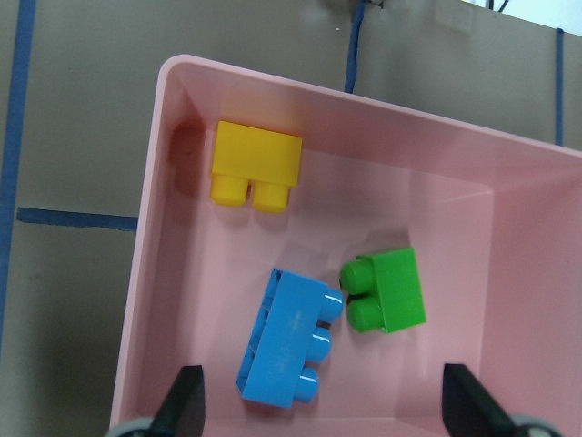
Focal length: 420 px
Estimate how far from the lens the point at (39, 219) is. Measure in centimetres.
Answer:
Around 29.7 cm.
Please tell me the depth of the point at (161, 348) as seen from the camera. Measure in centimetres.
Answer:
Its depth is about 31.6 cm.
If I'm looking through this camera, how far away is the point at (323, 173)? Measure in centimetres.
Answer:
35.8 cm or so.
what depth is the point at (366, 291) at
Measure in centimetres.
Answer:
Roughly 34.2 cm.
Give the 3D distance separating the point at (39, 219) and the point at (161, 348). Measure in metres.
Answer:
approx 0.127 m
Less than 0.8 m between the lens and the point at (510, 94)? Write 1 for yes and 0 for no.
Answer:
1
